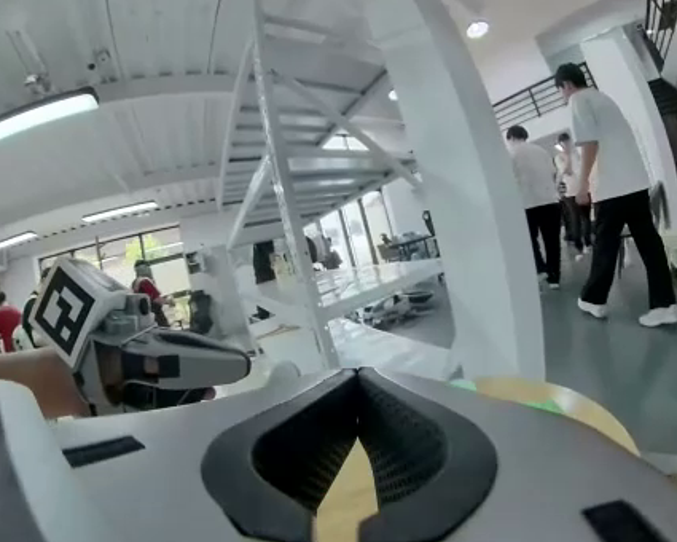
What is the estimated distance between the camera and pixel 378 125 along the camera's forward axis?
4792mm

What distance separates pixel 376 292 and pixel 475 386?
372 millimetres

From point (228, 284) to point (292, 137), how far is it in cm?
410.3

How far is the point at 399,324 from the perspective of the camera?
2.424 m

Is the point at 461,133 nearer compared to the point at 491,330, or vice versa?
the point at 461,133

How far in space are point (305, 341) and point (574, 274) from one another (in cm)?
273.5

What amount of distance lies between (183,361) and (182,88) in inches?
91.45

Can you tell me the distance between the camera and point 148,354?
0.160m

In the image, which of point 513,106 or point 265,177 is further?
point 513,106

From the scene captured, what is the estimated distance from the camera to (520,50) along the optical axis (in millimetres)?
2983

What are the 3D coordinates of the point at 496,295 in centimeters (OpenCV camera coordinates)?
(44.5, 7.8, 60.1)

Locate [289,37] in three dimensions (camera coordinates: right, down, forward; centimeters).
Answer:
(-18.7, -76.5, 59.1)

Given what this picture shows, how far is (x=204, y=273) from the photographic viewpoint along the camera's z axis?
4.587 m

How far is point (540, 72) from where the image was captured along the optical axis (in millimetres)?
2907

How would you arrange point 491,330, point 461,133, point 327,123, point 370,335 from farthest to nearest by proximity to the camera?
point 370,335, point 327,123, point 491,330, point 461,133

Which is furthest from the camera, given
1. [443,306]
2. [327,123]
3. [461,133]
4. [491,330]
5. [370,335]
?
[443,306]

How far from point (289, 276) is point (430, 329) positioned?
56.39 inches

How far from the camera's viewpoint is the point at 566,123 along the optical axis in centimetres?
291.8

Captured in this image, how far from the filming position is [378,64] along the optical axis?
0.771 metres

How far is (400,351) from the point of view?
1.110 metres

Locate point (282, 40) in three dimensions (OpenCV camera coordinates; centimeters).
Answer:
(-20.7, -75.3, 59.4)

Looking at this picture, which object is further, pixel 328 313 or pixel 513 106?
pixel 513 106

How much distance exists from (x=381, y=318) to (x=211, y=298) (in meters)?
3.655
